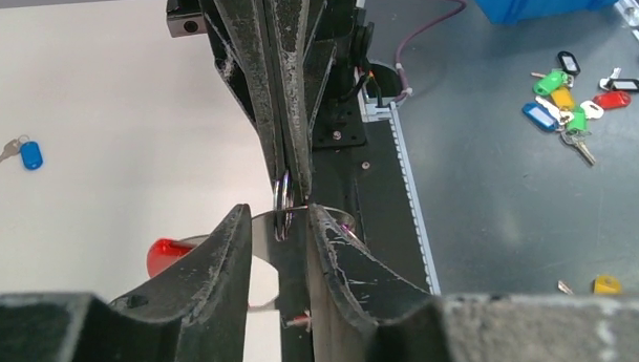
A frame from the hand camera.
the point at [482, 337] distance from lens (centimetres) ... 3.4
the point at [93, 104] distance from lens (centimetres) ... 60.2
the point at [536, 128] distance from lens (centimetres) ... 58.7
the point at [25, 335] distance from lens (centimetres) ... 3.1
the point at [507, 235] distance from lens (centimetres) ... 50.7
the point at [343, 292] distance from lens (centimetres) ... 8.0
